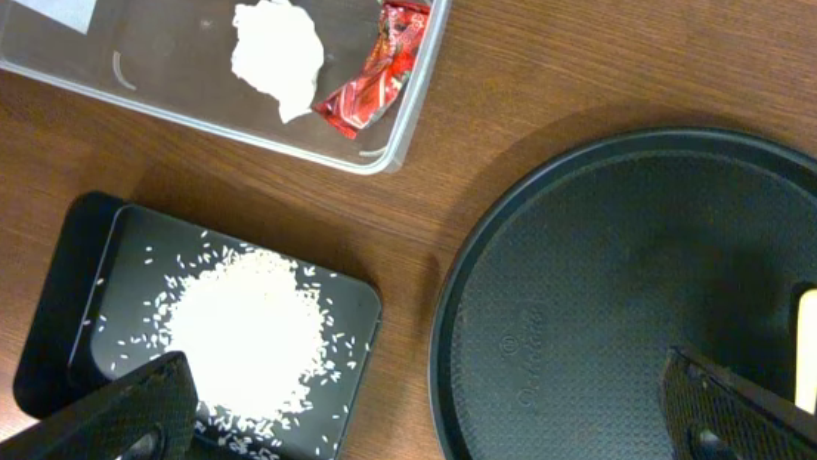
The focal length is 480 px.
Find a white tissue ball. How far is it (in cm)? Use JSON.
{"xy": [278, 52], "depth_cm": 38.7}
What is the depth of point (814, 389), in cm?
34.6
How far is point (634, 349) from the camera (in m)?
0.365
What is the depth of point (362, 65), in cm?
40.7
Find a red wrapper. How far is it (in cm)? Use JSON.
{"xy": [378, 74], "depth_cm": 37.0}
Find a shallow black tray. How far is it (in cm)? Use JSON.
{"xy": [77, 278], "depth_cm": 40.5}
